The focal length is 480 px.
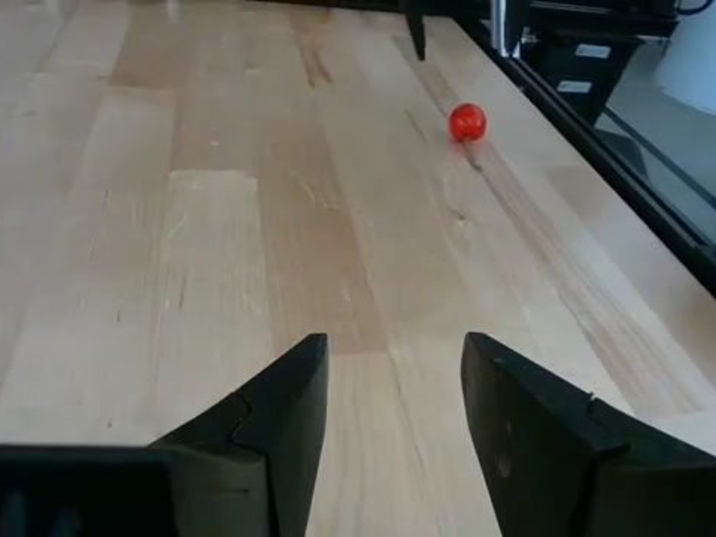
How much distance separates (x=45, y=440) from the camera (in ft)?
0.491

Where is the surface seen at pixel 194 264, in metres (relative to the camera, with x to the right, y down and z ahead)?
(-0.074, -0.002, 0.215)

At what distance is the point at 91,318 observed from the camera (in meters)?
0.186

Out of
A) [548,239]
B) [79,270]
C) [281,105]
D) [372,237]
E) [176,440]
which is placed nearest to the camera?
[176,440]

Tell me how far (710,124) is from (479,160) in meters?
2.833

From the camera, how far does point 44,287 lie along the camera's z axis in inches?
7.58

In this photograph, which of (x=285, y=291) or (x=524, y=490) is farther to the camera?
(x=285, y=291)

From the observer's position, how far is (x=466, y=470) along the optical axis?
0.548 ft

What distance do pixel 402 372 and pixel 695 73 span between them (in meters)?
3.106

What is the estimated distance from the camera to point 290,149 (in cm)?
29.6

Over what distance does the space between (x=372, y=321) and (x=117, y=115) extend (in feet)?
0.694

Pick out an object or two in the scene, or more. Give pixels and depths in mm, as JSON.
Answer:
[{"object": "cherry", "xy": [467, 123], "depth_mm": 332}]

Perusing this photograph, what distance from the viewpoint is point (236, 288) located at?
0.209 metres

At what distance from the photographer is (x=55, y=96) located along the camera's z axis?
29.8cm

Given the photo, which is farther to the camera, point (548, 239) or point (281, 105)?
point (281, 105)

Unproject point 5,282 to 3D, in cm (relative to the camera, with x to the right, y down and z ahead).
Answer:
(-14.4, 0.6, 19.1)

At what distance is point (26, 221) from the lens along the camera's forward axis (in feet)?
0.712

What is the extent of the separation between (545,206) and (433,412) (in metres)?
0.170
